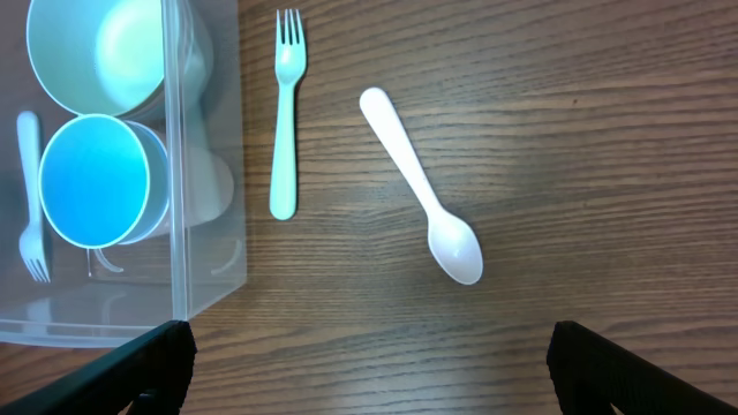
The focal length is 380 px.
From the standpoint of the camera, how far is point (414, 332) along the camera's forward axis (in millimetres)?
285

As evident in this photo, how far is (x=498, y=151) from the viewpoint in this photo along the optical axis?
26.9 centimetres

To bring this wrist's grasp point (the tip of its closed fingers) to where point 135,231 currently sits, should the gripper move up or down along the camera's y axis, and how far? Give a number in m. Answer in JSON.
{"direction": "up", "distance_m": 0.021}

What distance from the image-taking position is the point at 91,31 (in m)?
0.294

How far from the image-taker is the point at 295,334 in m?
0.304

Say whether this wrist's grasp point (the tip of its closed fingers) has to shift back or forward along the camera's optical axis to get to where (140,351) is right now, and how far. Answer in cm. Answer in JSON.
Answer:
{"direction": "back", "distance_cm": 2.0}

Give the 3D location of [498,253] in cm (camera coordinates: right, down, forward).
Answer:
(9.7, 3.4, 27.1)

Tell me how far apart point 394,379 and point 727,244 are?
24.5cm

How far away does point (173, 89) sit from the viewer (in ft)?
0.680

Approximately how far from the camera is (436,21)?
27.4cm

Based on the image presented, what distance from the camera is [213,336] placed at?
31.9 centimetres

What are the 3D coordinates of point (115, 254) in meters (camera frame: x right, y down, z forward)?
(-0.225, 0.044, 0.335)

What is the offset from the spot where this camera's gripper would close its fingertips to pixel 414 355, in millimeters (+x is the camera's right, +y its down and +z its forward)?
(38, 80, 191)

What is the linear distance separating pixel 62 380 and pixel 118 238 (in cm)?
17.0

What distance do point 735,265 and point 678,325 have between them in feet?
0.171

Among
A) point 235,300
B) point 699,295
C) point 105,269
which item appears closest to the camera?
point 699,295

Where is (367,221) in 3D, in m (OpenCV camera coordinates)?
(0.001, 0.012, 0.289)

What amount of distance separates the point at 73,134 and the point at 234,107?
0.388 ft

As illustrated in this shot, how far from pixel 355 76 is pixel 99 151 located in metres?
0.179

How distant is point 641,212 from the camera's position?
0.252m

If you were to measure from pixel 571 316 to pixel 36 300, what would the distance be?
469 millimetres

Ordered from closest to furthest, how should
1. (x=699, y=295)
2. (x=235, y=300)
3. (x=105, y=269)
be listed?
1. (x=699, y=295)
2. (x=235, y=300)
3. (x=105, y=269)

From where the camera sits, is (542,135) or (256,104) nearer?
(542,135)

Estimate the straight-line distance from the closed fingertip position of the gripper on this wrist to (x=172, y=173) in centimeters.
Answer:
16.4

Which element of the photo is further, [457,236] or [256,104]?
[256,104]

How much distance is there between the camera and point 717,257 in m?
0.244

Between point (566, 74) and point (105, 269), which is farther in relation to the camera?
point (105, 269)
